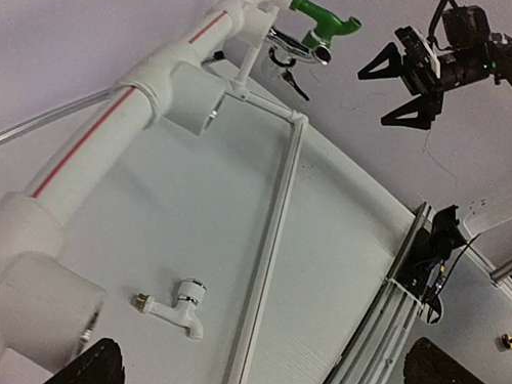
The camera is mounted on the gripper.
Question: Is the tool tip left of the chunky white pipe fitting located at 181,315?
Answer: No

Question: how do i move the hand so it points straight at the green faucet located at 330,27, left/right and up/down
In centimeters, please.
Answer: right 8.3 and up 9.0

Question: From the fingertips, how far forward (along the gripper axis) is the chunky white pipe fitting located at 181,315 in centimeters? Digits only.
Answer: 28.0

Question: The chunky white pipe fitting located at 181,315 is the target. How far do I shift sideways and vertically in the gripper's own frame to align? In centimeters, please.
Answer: left 12.5 and down 29.0

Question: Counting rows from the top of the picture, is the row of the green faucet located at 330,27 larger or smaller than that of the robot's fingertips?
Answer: Smaller

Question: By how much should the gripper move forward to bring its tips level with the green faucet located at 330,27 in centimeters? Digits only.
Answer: 42.0

